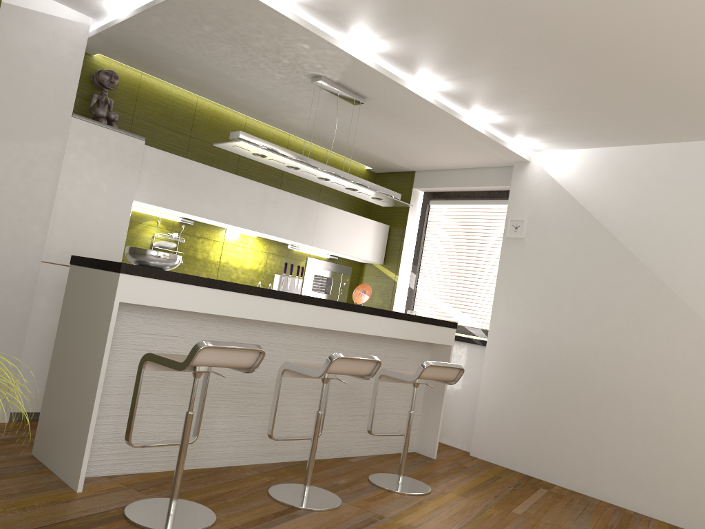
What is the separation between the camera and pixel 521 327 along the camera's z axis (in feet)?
17.3

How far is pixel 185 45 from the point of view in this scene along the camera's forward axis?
4133mm

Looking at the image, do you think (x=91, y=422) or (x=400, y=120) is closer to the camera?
(x=91, y=422)

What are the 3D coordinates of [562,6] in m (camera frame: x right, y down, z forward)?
(1.04, -1.28, 3.04)

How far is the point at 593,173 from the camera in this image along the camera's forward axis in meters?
5.05

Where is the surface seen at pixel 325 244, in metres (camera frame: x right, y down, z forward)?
(-0.26, -0.20, 6.01)

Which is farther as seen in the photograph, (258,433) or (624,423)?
(624,423)

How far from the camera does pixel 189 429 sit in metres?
2.89

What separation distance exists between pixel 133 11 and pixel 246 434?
2.76 m

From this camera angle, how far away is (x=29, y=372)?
4.04m

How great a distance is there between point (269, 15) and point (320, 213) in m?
2.62

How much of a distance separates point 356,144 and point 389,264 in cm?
140

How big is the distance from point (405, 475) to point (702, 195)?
9.71 feet

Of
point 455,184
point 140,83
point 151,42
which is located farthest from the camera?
point 455,184

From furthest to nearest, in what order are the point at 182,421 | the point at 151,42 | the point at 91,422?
1. the point at 151,42
2. the point at 182,421
3. the point at 91,422

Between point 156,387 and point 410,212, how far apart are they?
3.77 metres

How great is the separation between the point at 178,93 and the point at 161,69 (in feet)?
1.54

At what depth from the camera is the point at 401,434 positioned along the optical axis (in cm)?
427

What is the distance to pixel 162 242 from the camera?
4.98m

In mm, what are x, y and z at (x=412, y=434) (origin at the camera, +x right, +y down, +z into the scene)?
(499, 1428, 5117)

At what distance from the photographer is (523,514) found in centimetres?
386

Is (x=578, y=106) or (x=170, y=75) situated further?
(x=170, y=75)

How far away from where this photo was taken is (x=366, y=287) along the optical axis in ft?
16.4
